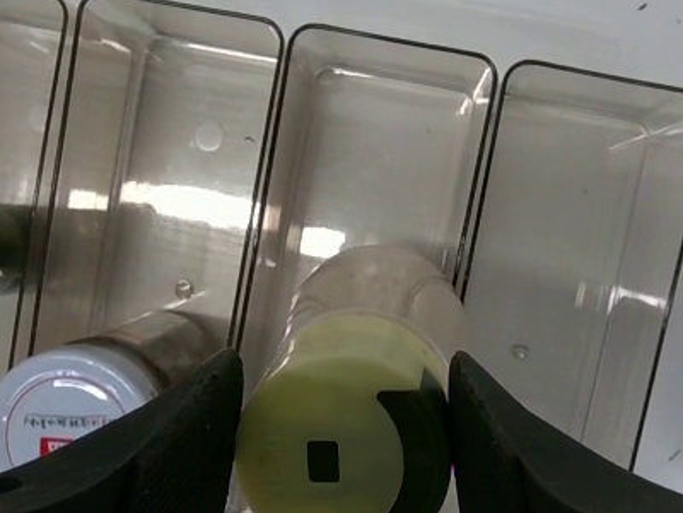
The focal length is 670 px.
(1) Which one is deeper in the image, point (x=396, y=300) or point (x=595, y=5)?
Solution: Point (x=595, y=5), by depth.
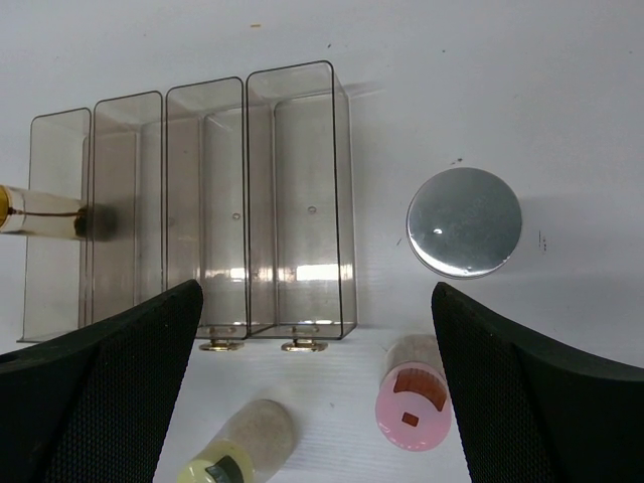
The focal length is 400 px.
(2) Which one is deeper in the image, point (x=163, y=180) or point (x=443, y=193)?
Solution: Point (x=163, y=180), by depth.
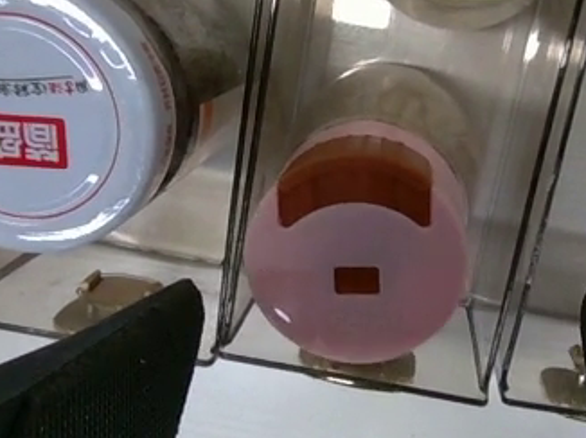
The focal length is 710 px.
(3) Which one is deeper in the image, point (x=257, y=140) or point (x=450, y=266)?
Solution: Point (x=257, y=140), by depth.
